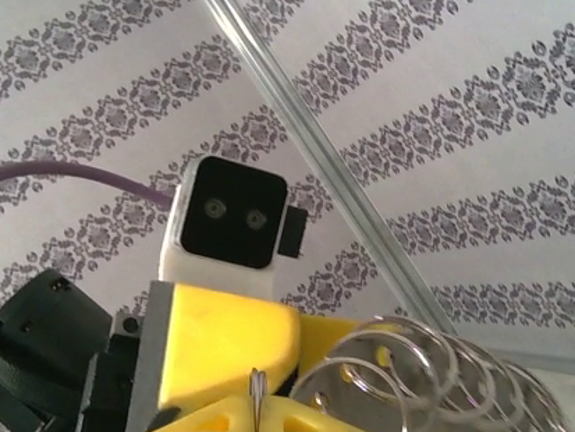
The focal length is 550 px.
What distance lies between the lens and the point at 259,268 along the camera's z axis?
0.229 meters

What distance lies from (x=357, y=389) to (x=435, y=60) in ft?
1.792

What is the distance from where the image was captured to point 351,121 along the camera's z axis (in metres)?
0.815

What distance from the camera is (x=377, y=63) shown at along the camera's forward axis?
0.702m

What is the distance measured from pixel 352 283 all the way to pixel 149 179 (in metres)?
0.367

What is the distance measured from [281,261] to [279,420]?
2.580 ft

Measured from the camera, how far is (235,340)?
0.446 ft

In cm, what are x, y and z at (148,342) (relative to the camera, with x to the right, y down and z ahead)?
(-4.0, 3.6, 15.6)

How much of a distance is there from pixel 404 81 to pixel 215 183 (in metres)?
0.513

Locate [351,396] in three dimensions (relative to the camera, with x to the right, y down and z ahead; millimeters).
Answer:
(17, 49, 151)

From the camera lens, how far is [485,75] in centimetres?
58.6

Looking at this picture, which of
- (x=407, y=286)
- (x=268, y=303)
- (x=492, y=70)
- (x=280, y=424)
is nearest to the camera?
(x=280, y=424)

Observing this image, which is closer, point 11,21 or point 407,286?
point 11,21

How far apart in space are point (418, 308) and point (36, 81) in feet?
2.270

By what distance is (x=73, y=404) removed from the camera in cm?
24.4

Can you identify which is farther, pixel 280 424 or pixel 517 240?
pixel 517 240

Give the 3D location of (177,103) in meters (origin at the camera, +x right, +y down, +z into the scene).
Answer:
(-0.170, -0.173, 0.839)

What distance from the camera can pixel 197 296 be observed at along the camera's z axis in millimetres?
145

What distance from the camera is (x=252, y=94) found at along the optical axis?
2.909 ft

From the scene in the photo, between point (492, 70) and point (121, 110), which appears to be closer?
point (492, 70)

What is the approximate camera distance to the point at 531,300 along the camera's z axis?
2.402 ft

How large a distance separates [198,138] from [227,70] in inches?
4.93

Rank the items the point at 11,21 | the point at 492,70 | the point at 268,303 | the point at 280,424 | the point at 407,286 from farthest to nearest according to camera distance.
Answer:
the point at 407,286 > the point at 11,21 > the point at 492,70 > the point at 268,303 > the point at 280,424
